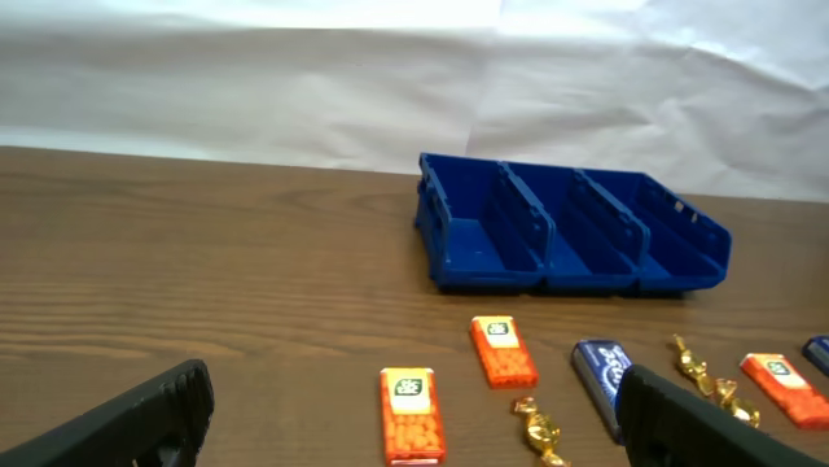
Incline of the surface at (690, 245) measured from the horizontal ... 88 degrees
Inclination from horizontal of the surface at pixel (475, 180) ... 87 degrees
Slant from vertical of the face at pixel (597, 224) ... 3 degrees
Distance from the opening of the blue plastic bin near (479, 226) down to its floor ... 0.080m
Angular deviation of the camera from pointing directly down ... 59 degrees
